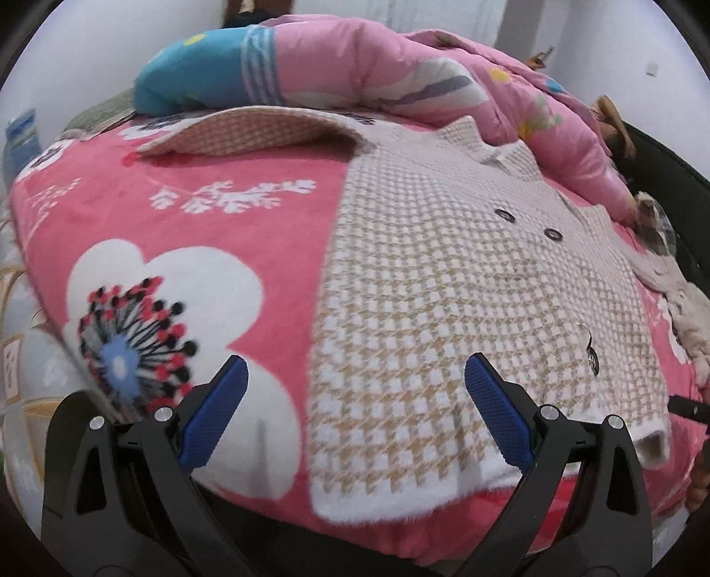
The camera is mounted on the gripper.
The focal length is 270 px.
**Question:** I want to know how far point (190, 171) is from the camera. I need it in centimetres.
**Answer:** 27.7

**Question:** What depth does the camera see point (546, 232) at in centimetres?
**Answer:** 28.4

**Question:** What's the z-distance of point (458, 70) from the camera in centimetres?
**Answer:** 48.7

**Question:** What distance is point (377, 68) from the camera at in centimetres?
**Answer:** 48.1

